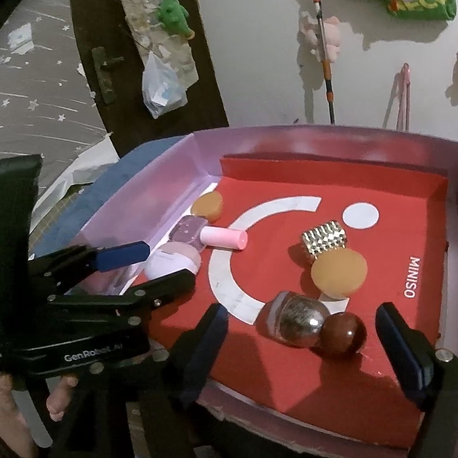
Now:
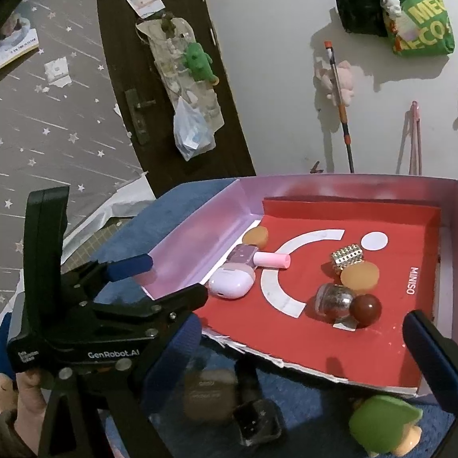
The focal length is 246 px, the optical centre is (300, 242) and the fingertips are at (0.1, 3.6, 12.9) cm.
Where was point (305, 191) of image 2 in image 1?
[274, 147]
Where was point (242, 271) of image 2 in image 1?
[183, 255]
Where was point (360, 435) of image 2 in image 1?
out of view
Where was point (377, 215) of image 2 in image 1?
[365, 180]
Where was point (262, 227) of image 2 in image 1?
[217, 192]
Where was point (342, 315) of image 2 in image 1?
[308, 343]
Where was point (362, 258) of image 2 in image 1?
[343, 242]
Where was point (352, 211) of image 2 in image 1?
[333, 174]
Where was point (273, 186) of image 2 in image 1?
[235, 141]
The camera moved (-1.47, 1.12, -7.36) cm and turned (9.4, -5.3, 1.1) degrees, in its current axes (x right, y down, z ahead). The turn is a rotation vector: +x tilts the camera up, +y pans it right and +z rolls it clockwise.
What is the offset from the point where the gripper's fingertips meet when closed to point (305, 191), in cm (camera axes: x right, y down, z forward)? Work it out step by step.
Same point in image 1: (274, 147)
Lens distortion: too large to triangulate
Estimated depth ≈ 33.6 cm
Right of the camera = (x - centre x) × depth / focal length = (305 - 300) × 33.6 / 246 = 0.7 cm
Down from the camera = (y - centre y) × depth / focal length = (191 - 242) × 33.6 / 246 = -7.0 cm
From the fingertips = (right, down, depth) - fingertips = (0.7, -7.0, 33.6) - (0.1, 3.6, 12.9) = (0.6, -10.6, 20.7) cm
If I closed now, would that point be between the fingertips? no
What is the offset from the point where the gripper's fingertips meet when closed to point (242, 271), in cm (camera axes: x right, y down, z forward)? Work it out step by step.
Same point in image 1: (183, 255)
Lens distortion: too large to triangulate
Estimated depth ≈ 26.1 cm
Right of the camera ≈ -6.3 cm
Down from the camera ≈ 3.2 cm
From the fingertips = (right, down, depth) - fingertips = (-6.3, 3.2, 26.1) - (0.1, 3.6, 12.9) = (-6.4, -0.4, 13.2) cm
If I closed now, would that point be between the fingertips? no
